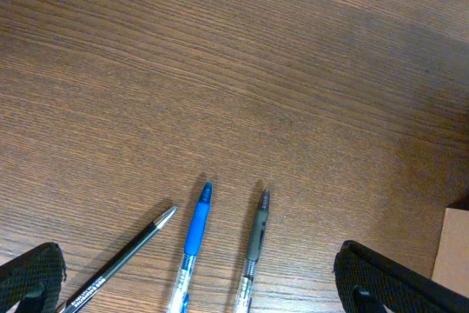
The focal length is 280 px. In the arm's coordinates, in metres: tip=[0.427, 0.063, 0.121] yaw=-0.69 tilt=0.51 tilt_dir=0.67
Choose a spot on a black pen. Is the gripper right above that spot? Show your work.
Black pen: pixel (97, 278)
Going straight down, the gripper lands at: (183, 206)
Gap right in the picture ≈ -0.064 m
Gap up in the picture ≈ -0.053 m
Picture right, in the arm's axes = (cos(yaw), sin(yaw)) = (cos(-0.69), sin(-0.69)) = (0.771, -0.637)
Picture up, in the arm's axes = (-sin(yaw), cos(yaw)) = (0.637, 0.771)
Move = gap right × picture right + gap up × picture up = -0.064 × (0.771, -0.637) + (-0.053) × (0.637, 0.771) = (-0.083, 0.000) m
New position = tip + move = (0.427, 0.063) + (-0.083, 0.000) = (0.344, 0.063) m
Length of the move = √((-0.083)² + 0.000²) = 0.083 m
Lined up (within 0.02 m)? 0.083 ≥ 0.02, so no
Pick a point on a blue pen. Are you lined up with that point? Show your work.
Blue pen: pixel (181, 296)
Going straight down, the gripper lands at: (183, 206)
Gap right in the picture ≈ -0.002 m
Gap up in the picture ≈ -0.070 m
Picture right, in the arm's axes = (cos(yaw), sin(yaw)) = (cos(-0.69), sin(-0.69)) = (0.771, -0.637)
Picture up, in the arm's axes = (-sin(yaw), cos(yaw)) = (0.637, 0.771)
Move = gap right × picture right + gap up × picture up = -0.002 × (0.771, -0.637) + (-0.070) × (0.637, 0.771) = (-0.046, -0.053) m
New position = tip + move = (0.427, 0.063) + (-0.046, -0.053) = (0.381, 0.010) m
Length of the move = √((-0.046)² + (-0.053)²) = 0.070 m
Lined up (within 0.02 m)? 0.070 ≥ 0.02, so no
